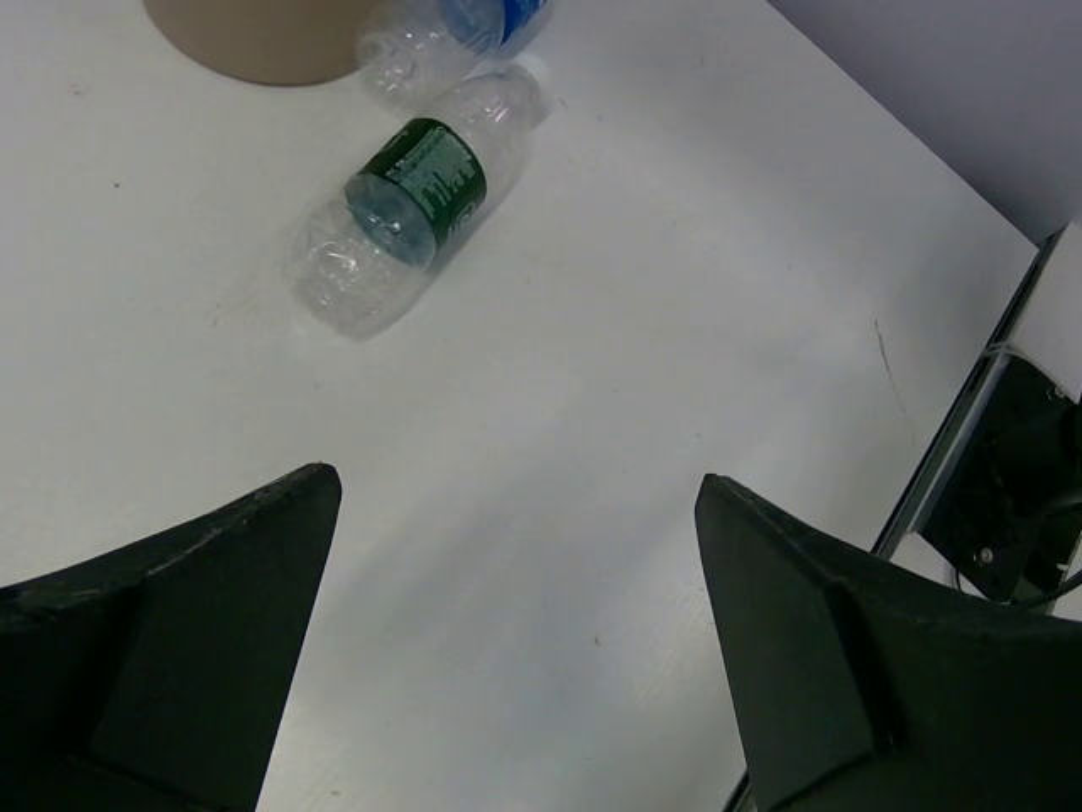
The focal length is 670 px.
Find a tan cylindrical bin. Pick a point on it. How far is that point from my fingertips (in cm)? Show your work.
Where the fingertips would meet: at (513, 486), depth ≈ 14.9 cm
Tan cylindrical bin: at (257, 41), depth ≈ 39.6 cm
Ahead = object depth − fingertip depth = 39.6 − 14.9 = 24.7 cm
Right of the fingertips ≈ -16.5 cm
Down from the fingertips ≈ -24.0 cm
Total distance = √(ahead² + right² + down²) = √(24.7² + (-16.5)² + (-24.0)²) = 38.2 cm
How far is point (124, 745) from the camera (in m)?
0.08
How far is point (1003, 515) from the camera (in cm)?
45.8
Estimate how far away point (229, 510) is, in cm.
11.4
